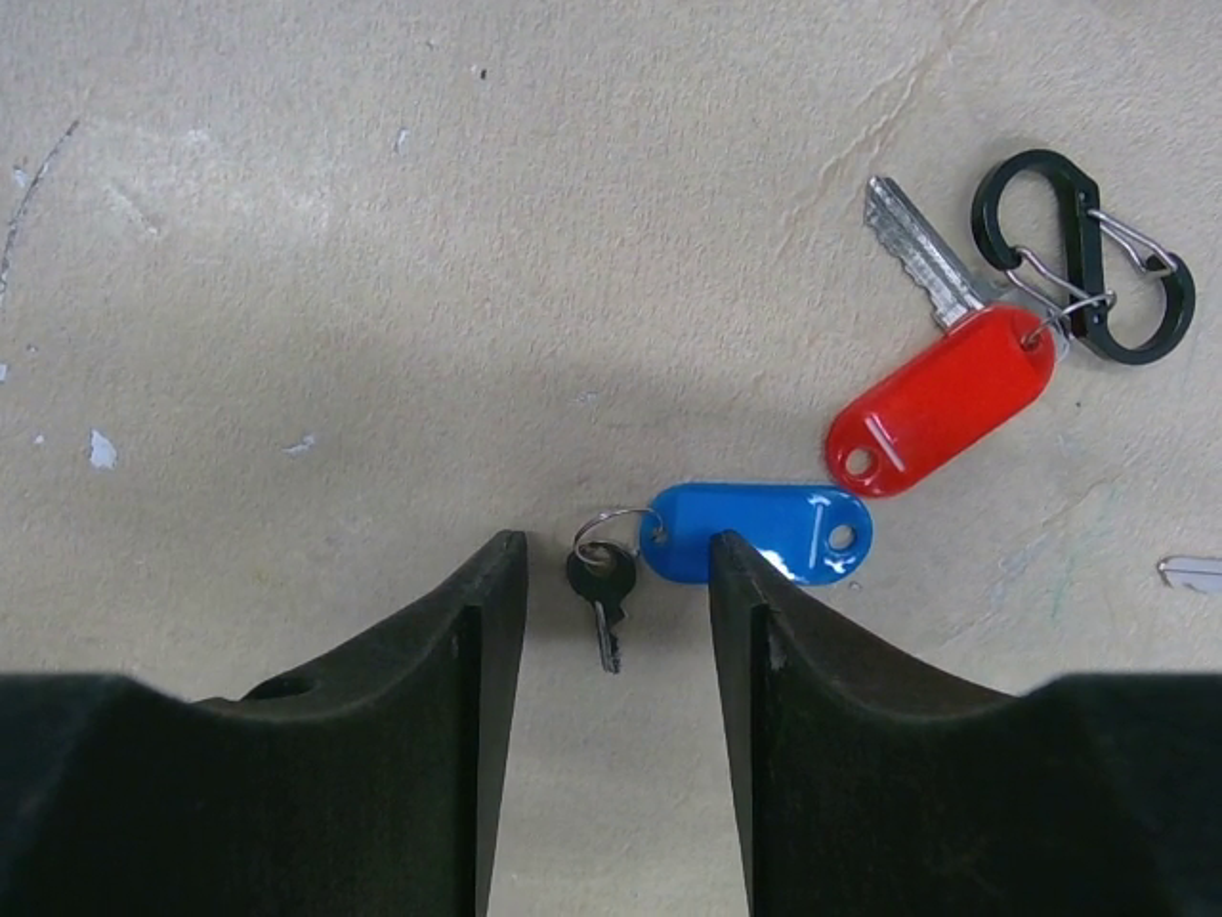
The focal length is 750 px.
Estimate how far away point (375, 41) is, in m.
0.123
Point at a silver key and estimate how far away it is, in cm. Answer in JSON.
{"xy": [917, 247], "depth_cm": 14.0}
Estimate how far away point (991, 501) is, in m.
0.159
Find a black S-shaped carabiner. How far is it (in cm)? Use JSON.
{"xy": [1083, 230], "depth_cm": 13.6}
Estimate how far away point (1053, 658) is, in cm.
17.3
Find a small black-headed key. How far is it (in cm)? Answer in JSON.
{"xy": [602, 579], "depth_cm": 15.5}
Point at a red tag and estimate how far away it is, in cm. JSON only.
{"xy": [940, 402], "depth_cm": 14.6}
